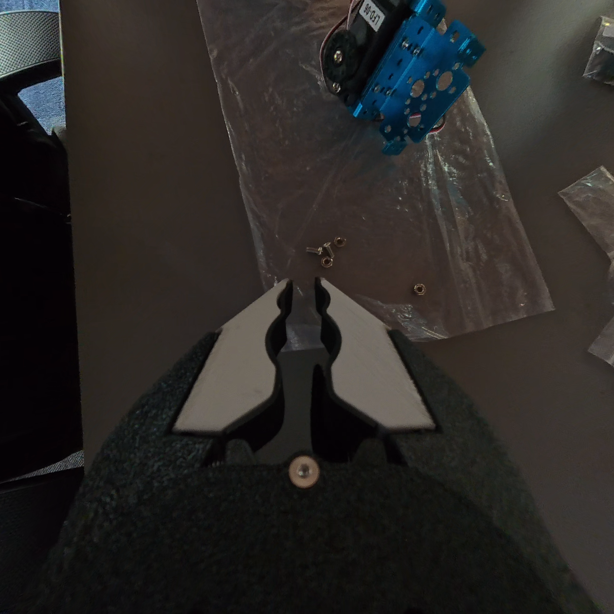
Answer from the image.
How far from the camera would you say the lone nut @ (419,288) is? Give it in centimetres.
The distance between the lens and the lone nut @ (419,288) is 16.3 centimetres.
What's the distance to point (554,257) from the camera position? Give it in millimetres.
Looking through the camera, point (554,257) is about 167 millimetres away.
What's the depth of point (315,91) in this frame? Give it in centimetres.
Looking through the camera, point (315,91) is about 18.2 centimetres away.
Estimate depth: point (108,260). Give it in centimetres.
Point (108,260) appears at a camera distance of 16.3 centimetres.
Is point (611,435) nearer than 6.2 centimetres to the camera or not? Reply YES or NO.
NO
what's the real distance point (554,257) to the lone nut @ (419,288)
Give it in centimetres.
A straight line from point (554,257) to the lone nut @ (419,288) would be 9.2 centimetres long.
